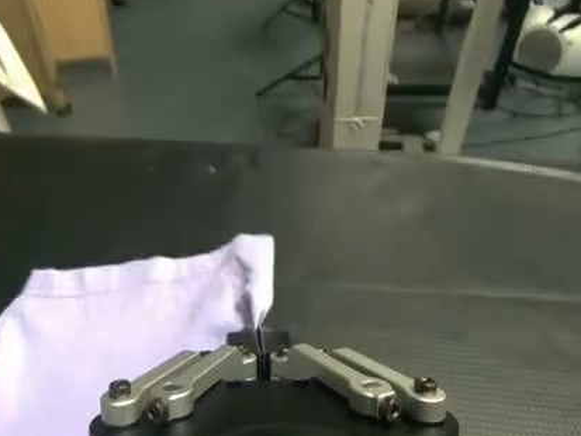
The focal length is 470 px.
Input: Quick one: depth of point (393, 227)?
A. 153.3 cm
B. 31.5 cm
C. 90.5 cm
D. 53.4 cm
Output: B
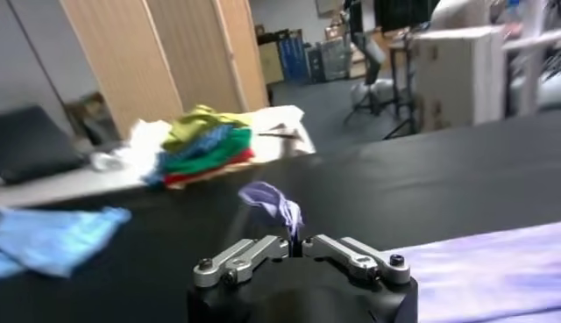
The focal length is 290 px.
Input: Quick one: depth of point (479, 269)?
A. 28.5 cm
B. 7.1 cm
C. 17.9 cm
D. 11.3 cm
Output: A
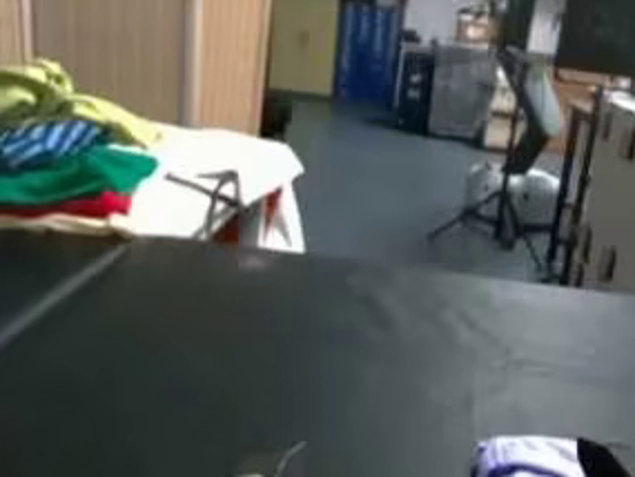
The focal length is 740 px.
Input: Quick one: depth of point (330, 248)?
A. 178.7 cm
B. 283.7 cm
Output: B
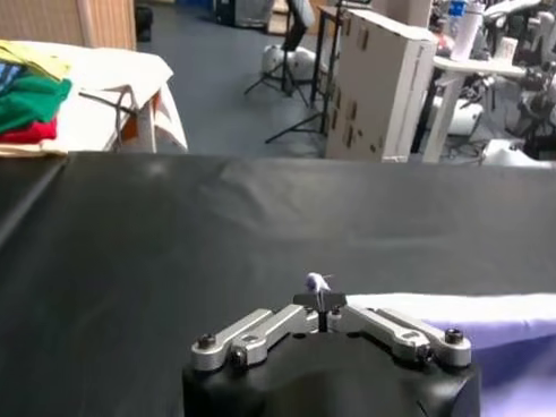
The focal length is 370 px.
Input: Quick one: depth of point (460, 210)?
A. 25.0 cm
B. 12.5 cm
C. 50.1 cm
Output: C
